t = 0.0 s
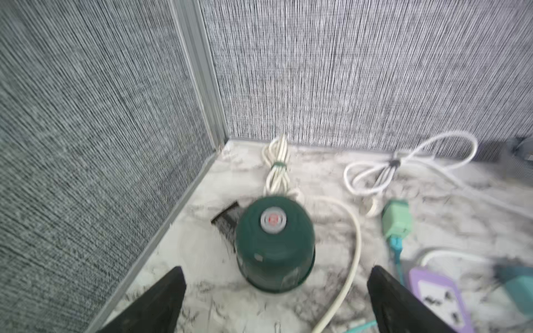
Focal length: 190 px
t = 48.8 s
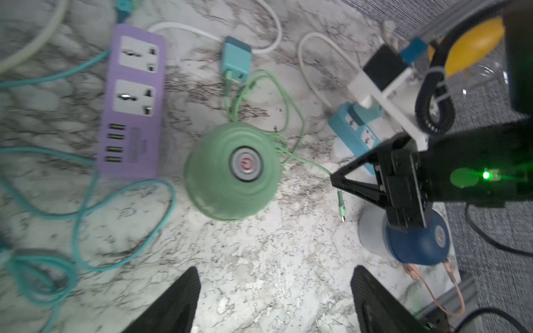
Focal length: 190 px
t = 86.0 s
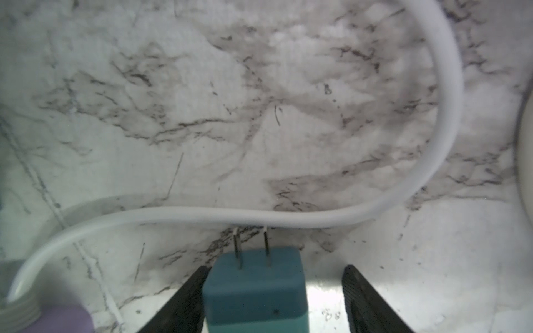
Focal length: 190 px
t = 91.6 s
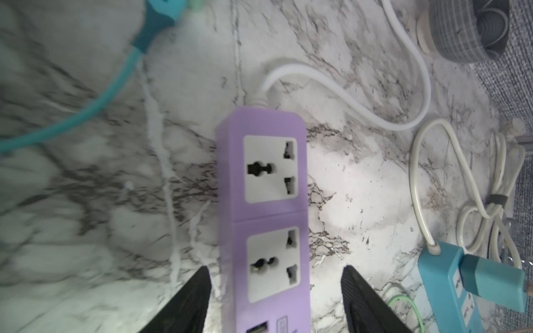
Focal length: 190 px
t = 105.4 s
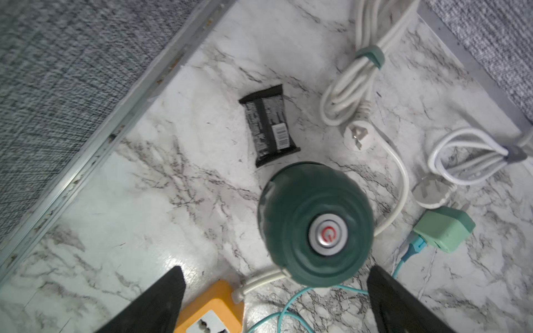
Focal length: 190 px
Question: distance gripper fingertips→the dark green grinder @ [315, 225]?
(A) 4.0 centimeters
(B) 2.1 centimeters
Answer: A

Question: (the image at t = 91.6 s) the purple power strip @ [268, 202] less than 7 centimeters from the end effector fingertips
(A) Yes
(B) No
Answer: A

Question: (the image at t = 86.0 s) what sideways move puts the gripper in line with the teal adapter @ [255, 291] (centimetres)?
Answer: left 0.6 centimeters

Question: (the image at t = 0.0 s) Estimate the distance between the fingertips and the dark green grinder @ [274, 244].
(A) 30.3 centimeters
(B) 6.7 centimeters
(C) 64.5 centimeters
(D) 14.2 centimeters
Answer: B

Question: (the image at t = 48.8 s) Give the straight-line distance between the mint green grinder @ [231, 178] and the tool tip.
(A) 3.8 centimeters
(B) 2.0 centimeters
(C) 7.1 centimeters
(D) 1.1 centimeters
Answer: C

